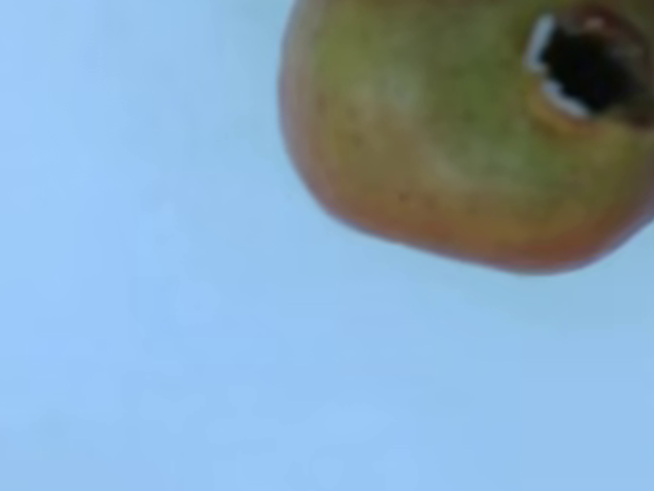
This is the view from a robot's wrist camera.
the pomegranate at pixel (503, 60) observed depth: 18.0 cm
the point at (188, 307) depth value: 28.3 cm
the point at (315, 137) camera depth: 20.0 cm
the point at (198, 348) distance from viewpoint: 28.6 cm
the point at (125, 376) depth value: 29.1 cm
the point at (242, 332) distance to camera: 28.4 cm
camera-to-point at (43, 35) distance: 26.3 cm
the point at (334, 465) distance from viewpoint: 29.5 cm
